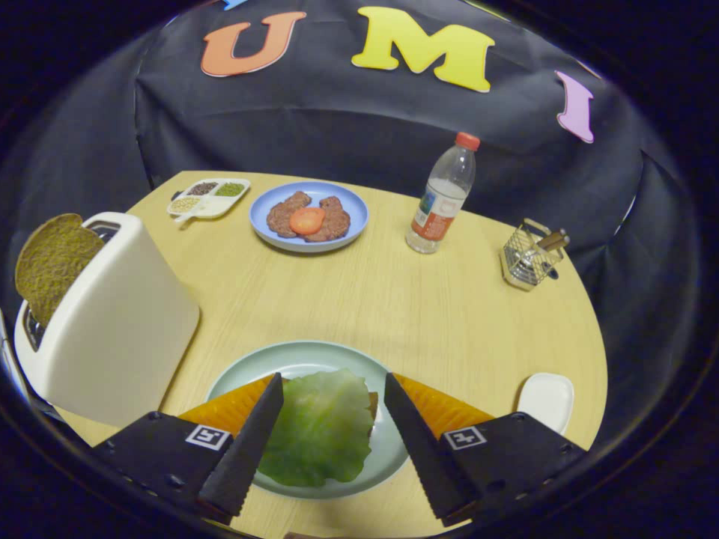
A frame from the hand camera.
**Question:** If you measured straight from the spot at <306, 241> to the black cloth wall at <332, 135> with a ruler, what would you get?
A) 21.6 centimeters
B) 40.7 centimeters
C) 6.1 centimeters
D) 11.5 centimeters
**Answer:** B

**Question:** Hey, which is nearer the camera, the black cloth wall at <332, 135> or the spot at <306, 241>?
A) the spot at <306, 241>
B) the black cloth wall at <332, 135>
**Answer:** A

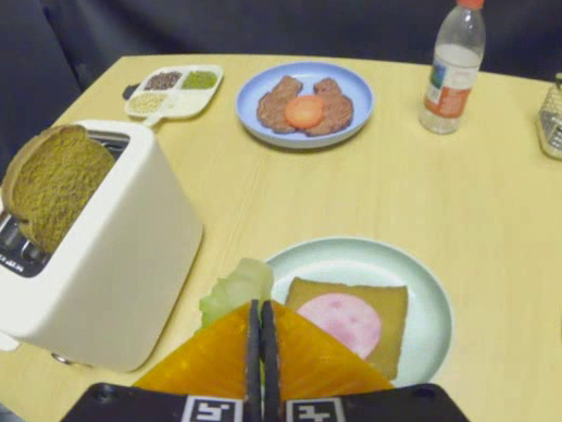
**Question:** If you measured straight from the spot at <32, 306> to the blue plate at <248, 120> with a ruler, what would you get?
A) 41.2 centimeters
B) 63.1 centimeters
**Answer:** A

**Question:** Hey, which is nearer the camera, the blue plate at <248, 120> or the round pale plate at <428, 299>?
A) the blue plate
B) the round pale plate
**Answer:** B

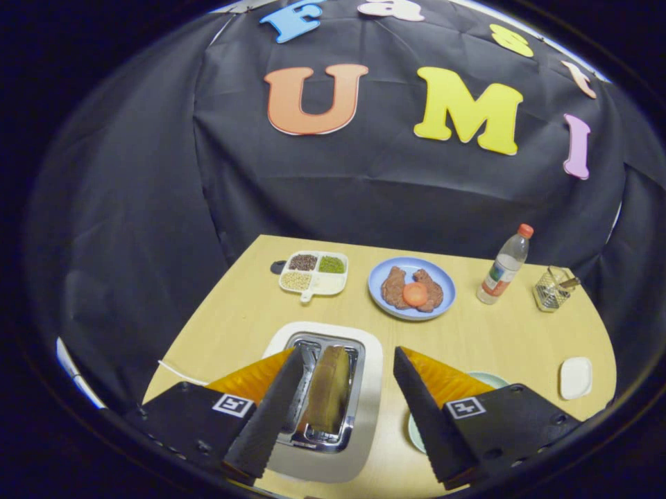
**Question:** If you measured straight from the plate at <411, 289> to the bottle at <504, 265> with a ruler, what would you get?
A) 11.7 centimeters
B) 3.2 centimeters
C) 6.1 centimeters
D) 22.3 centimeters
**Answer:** D

